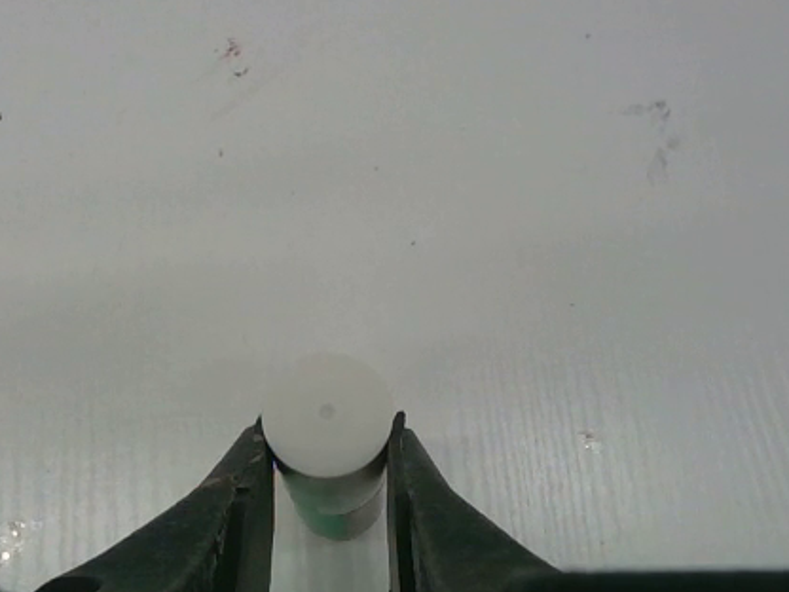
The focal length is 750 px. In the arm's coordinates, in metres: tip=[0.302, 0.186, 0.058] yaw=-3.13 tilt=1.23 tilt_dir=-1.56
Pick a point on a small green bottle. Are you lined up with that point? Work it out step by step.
Small green bottle: pixel (332, 503)
Where the gripper would land if it went straight down: (333, 449)
Gap right in the image ≈ 0.000 m
Gap up in the image ≈ -0.010 m
Image right, in the arm's axes = (cos(yaw), sin(yaw)) = (cos(-3.13), sin(-3.13)) = (-1.000, -0.012)
Image up, in the arm's axes = (-sin(yaw), cos(yaw)) = (0.012, -1.000)
Move = gap right × image right + gap up × image up = 0.000 × (-1.000, -0.012) + (-0.010) × (0.012, -1.000) = (0.000, 0.010) m
New position = tip + move = (0.302, 0.186) + (0.000, 0.010) = (0.302, 0.196) m
Distance to move = √(0.000² + 0.010²) = 0.010 m
Lined up (within 0.02 m)? 0.010 < 0.02, so yes
